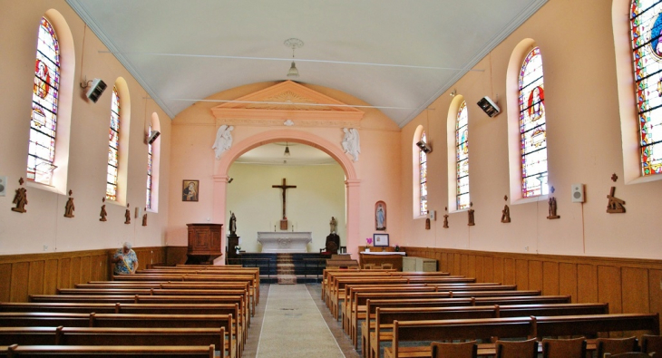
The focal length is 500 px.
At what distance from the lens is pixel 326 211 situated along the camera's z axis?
23656mm

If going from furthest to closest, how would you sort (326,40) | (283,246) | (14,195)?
(283,246) > (326,40) > (14,195)

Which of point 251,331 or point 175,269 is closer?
point 251,331

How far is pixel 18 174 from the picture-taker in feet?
21.6

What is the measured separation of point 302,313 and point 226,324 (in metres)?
4.99

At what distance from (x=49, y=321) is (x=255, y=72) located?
10788mm

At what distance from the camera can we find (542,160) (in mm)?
8203

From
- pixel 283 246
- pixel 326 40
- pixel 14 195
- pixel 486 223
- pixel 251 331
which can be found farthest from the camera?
pixel 283 246

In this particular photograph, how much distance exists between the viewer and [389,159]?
16141mm

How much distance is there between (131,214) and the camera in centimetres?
1122

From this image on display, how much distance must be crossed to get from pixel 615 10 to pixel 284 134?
34.6ft

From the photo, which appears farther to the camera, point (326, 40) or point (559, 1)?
point (326, 40)

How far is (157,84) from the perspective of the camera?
487 inches

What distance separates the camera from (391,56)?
11.6 m

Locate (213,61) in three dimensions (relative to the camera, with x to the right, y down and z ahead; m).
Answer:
(-2.93, -2.95, 12.55)

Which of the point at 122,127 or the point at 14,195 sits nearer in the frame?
the point at 14,195

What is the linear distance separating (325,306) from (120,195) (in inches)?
197

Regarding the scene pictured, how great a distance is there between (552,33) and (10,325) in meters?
7.86

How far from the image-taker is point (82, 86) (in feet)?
28.0

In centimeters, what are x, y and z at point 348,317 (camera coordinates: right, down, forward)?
(25, 199, 721)

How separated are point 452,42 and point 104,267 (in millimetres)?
8080

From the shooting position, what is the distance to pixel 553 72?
7.67m

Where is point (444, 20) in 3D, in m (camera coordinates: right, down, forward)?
(2.11, -2.95, 9.32)
